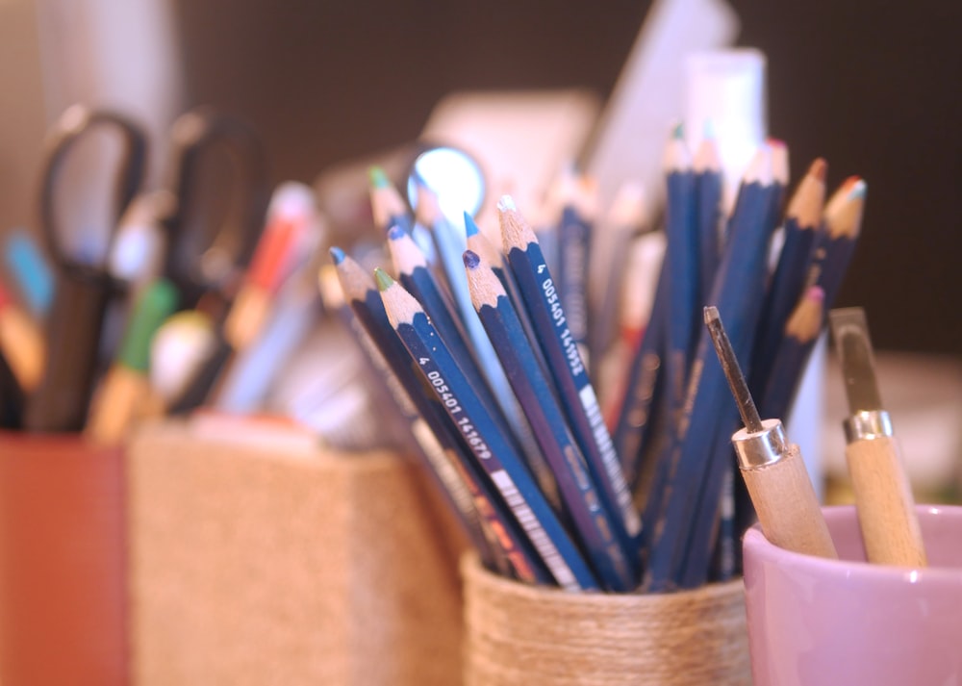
Input: Not the length, the width: how wide is the scissors at (180, 223) (centimeters)? No need to be exact.
Output: Roughly 7 cm.
Input: Verify: width of the black scissor handle at (196, 197) > 4.3 cm? (Y/N)
Output: N
Input: Estimate the distance from the camera to the scissors at (180, 223). I need it in centimeters. No need to be exact.
Output: Roughly 45 cm.
Input: Checking: how far is the black scissor handle at (196, 197) from my camera right now (centimeters)? No need to be exact.
Output: Estimated at 45 cm.
